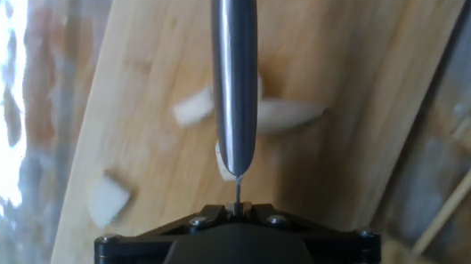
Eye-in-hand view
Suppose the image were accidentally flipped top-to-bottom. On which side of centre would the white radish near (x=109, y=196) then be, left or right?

left

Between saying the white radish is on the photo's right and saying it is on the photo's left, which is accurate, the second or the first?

the second

